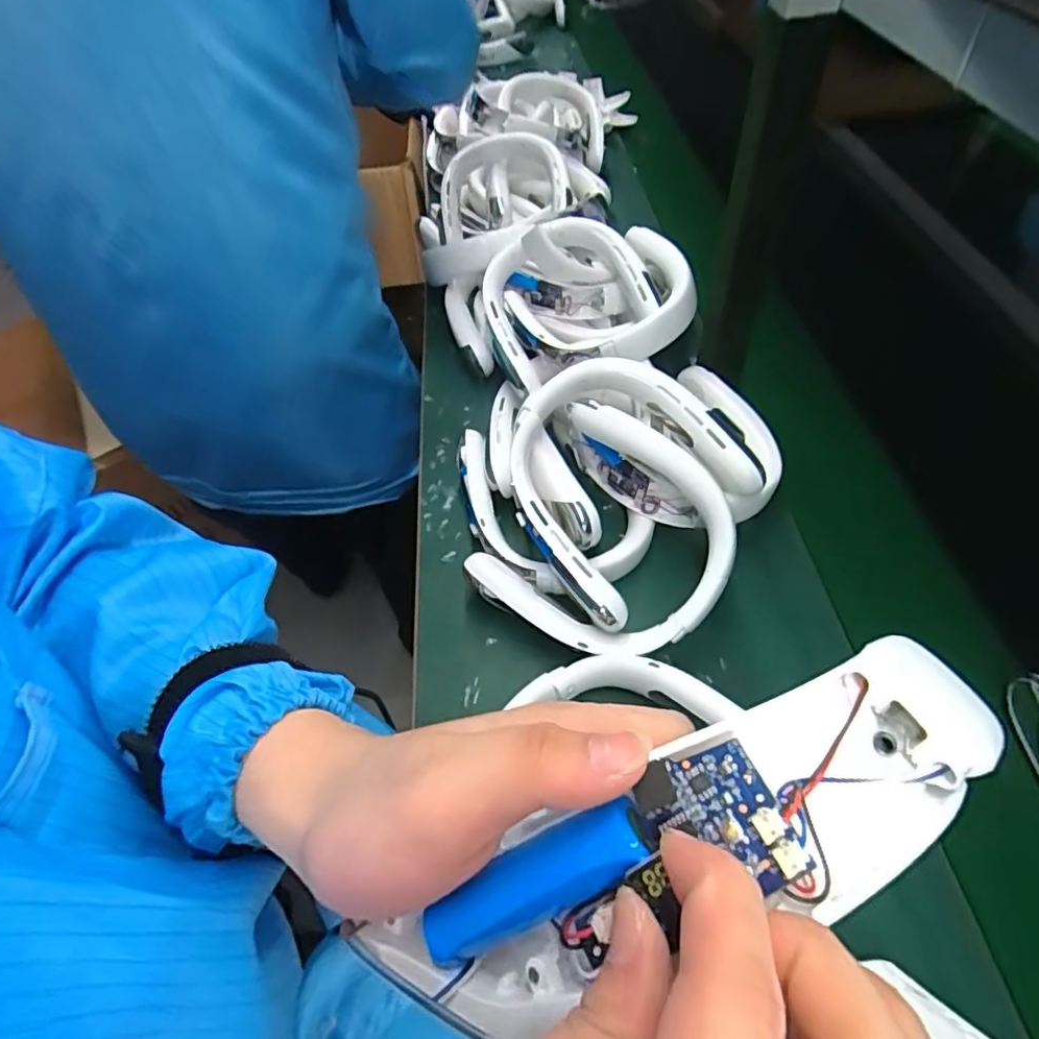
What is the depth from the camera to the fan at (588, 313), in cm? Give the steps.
Edges: (482, 304), (696, 304)
Real size parallel to the image plane ~ 25.0 cm
Size in the image = 696 - 482 = 214 px
Focal length ~ 610 px
Distance = focal length * real size / size in the image = 610 * 25.0 / 214 = 71.3 cm
